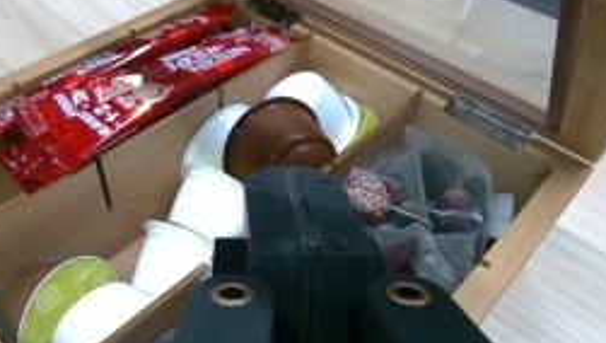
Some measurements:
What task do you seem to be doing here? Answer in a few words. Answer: Picking or sorting beverage supplies
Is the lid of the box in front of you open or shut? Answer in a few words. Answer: The lid is open
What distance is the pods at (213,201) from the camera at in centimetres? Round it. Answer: About 23 cm
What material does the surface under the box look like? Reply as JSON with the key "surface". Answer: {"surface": "light wood"}
